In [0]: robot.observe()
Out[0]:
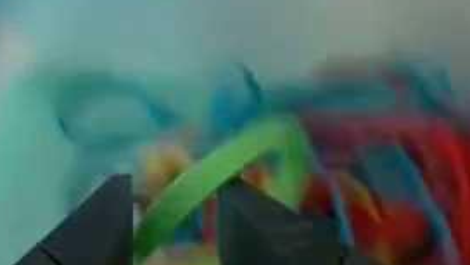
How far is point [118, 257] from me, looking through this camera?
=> From the look of it, point [118, 257] is 7.6 cm from the camera.
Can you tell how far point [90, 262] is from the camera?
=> The distance from the camera to point [90, 262] comes out to 6.9 cm.
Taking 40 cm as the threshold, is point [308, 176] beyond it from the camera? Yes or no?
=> no
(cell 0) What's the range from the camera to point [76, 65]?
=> The camera sees point [76, 65] at a depth of 25.5 cm.
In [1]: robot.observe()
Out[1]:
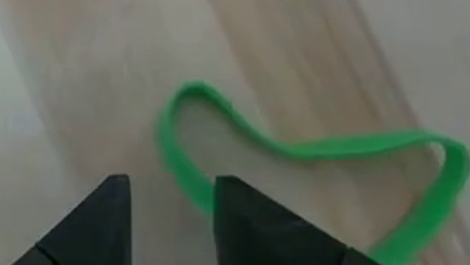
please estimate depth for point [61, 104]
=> In this image, the depth of point [61, 104] is roughly 10.8 cm.
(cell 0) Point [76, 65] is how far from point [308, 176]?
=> From point [308, 176] to point [76, 65] it is 13.6 cm.
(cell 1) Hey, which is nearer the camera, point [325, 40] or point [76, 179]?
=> Between point [325, 40] and point [76, 179], the lens is nearest to point [76, 179].
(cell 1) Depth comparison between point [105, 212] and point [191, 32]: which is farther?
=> Between point [191, 32] and point [105, 212], the one that lies farther from the camera is point [191, 32].
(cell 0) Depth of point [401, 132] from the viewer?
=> The estimated depth of point [401, 132] from the camera is 17.2 cm.
